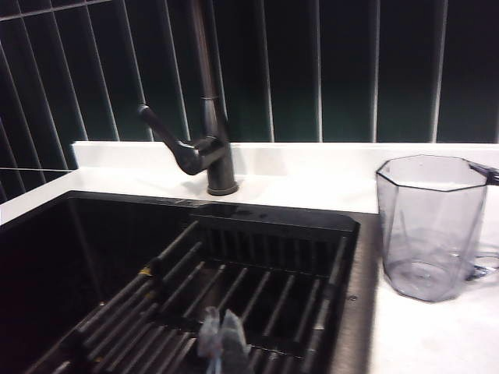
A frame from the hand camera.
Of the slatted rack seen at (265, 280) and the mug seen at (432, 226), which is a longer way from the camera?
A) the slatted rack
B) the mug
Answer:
A) the slatted rack
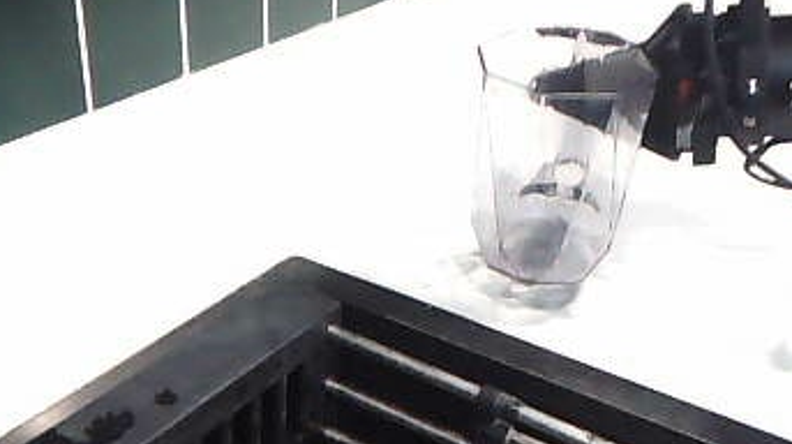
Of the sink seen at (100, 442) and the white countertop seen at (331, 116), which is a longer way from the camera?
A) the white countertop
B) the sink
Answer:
A) the white countertop
